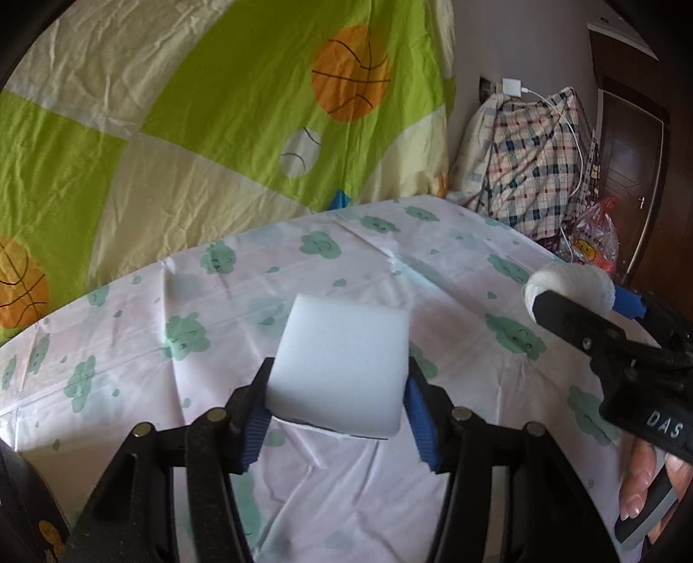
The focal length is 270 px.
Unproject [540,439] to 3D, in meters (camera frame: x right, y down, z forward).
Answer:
(0.062, 0.044, 0.054)

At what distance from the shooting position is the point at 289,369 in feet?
0.321

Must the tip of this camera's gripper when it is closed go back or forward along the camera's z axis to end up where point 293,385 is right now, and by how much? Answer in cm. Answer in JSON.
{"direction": "back", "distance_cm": 3.6}

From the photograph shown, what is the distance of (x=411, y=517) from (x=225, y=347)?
170 millimetres

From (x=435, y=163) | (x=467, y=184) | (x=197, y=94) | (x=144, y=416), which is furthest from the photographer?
(x=467, y=184)

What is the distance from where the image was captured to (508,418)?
136mm

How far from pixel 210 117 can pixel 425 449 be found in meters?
0.348

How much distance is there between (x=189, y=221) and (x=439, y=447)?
1.146 ft

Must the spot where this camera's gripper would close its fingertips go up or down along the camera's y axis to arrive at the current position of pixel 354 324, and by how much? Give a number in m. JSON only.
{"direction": "up", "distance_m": 0.023}

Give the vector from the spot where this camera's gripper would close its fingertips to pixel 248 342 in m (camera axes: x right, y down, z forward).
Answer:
(-0.068, 0.001, 0.061)

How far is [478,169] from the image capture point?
1.518ft

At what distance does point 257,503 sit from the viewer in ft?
0.338

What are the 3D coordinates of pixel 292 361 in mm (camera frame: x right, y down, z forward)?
(-18, 25, 100)

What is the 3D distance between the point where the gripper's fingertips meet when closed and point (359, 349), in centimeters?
3.0

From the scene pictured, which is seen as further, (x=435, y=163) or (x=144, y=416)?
(x=435, y=163)

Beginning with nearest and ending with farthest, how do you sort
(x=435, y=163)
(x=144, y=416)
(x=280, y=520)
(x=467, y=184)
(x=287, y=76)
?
(x=280, y=520) → (x=144, y=416) → (x=287, y=76) → (x=435, y=163) → (x=467, y=184)

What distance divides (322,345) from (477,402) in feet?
0.395

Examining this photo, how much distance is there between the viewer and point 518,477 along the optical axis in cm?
5.0

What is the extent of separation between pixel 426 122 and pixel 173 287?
437 mm

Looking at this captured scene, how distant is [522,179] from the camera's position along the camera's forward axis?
452mm

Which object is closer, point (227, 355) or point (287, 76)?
point (227, 355)

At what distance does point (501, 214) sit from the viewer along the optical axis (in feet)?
1.639

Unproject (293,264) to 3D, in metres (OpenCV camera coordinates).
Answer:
(-0.048, -0.033, 0.278)

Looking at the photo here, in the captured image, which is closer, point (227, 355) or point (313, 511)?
point (313, 511)

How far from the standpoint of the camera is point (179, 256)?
11.22 inches

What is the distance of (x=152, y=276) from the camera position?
26.0 cm

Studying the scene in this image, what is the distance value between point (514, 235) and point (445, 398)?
38.0cm
